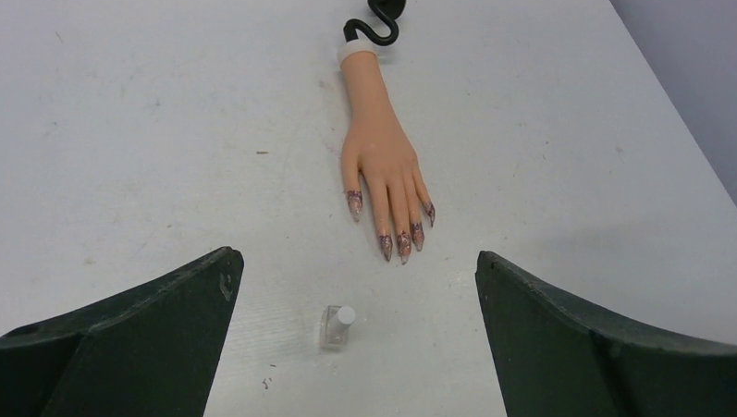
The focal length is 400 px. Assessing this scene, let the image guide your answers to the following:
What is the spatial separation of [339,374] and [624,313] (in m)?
0.358

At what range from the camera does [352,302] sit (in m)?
0.402

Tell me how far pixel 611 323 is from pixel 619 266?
1.676 ft

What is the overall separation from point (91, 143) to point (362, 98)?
286mm

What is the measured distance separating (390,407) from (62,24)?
1.785ft

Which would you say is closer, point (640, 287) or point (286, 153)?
point (286, 153)

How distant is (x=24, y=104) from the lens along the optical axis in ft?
1.316

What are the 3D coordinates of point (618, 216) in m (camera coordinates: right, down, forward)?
(0.344, 0.011, 0.545)

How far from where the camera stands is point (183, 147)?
42.6 centimetres

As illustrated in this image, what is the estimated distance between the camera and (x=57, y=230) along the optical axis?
361 millimetres

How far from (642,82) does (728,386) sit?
2.691 feet

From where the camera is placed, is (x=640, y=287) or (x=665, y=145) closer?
(x=640, y=287)

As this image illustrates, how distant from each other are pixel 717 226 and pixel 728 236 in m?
0.020

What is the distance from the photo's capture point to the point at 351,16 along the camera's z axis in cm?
57.6

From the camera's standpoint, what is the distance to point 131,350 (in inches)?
3.28

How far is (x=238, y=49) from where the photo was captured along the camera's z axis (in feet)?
1.638

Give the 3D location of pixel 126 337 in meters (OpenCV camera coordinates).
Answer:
(-0.050, 0.026, 0.081)

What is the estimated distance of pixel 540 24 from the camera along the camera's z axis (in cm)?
68.9

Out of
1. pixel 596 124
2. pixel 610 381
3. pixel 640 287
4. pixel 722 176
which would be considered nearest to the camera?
pixel 610 381

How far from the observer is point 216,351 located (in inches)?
5.08

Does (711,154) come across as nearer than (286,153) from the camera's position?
No

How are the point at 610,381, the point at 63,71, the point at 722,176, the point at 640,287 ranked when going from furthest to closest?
the point at 722,176 > the point at 640,287 > the point at 63,71 > the point at 610,381

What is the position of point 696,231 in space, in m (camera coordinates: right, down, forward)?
(0.479, 0.034, 0.573)
